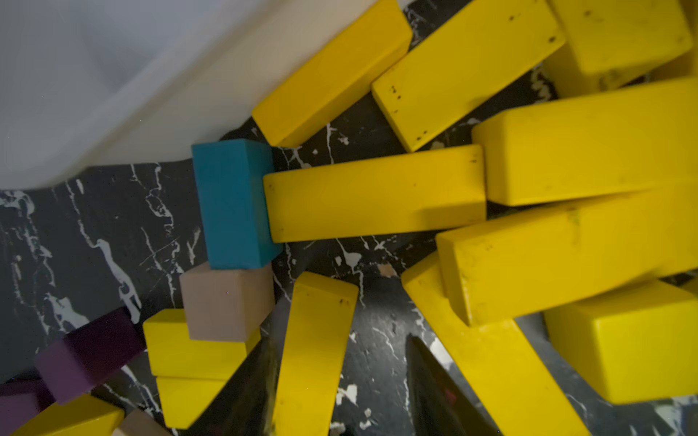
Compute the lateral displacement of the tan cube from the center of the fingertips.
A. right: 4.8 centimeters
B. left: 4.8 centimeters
B
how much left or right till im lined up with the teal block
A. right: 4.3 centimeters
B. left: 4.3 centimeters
B
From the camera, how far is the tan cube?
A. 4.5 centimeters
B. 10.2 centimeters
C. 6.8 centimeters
B
